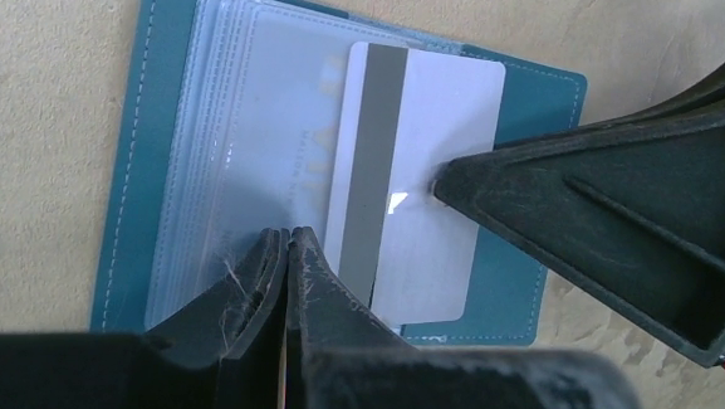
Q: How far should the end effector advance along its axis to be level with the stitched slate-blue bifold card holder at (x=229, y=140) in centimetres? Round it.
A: 2 cm.
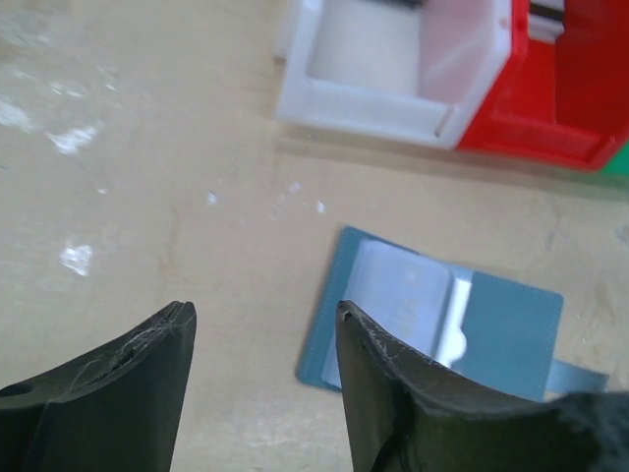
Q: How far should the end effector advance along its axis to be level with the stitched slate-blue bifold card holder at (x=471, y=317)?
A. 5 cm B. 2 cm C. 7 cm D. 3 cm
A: C
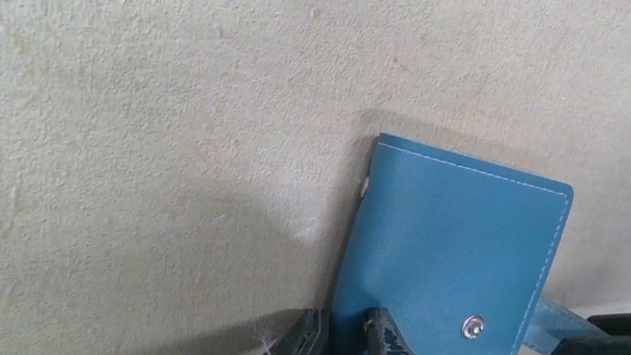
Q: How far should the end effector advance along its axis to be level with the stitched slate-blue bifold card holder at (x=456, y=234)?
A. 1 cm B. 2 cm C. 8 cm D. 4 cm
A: B
